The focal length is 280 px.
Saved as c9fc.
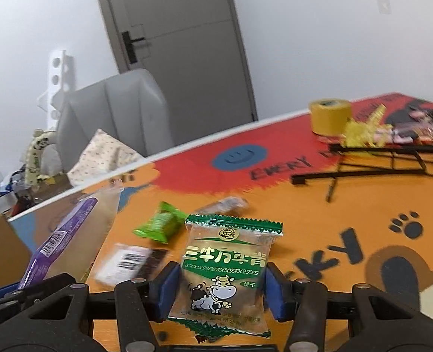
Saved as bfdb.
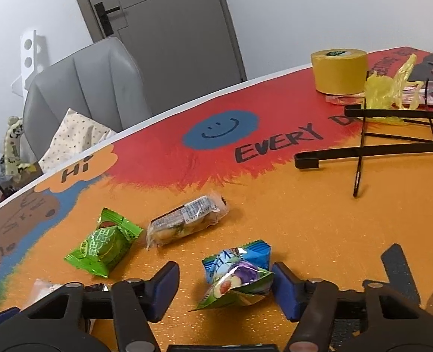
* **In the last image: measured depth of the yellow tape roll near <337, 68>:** 12.4 inches
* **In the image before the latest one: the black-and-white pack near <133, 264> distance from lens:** 10.0 inches
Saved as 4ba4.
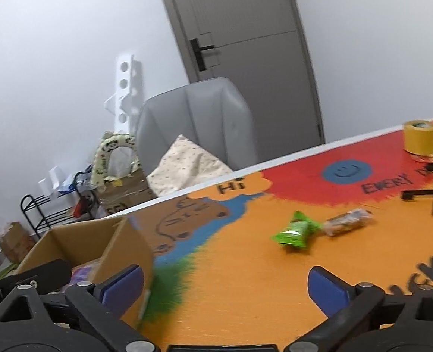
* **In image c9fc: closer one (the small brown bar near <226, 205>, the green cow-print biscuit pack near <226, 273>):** the green cow-print biscuit pack
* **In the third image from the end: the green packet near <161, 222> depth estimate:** 12.2 inches
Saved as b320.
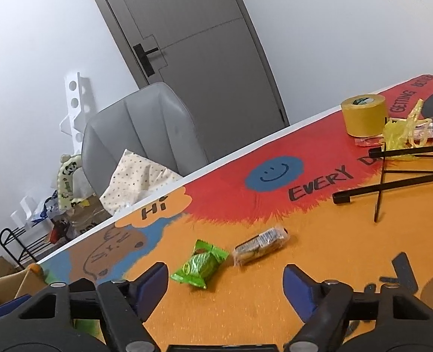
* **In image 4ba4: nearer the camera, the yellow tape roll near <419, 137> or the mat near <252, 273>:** the mat
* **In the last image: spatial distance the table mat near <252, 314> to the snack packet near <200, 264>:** 3.1 inches
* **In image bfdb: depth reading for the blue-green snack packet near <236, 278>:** 4.8 inches
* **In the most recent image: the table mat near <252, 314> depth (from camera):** 9.3 inches
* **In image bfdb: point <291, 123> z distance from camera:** 12.1 inches
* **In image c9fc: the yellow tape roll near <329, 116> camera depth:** 17.6 inches
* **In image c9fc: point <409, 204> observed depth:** 10.7 inches
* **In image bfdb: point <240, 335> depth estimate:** 5.4 inches
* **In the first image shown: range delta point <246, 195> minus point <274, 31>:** -38.4 inches
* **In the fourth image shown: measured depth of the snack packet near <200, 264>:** 11.2 inches
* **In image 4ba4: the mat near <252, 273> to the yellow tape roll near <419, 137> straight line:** 15.9 inches
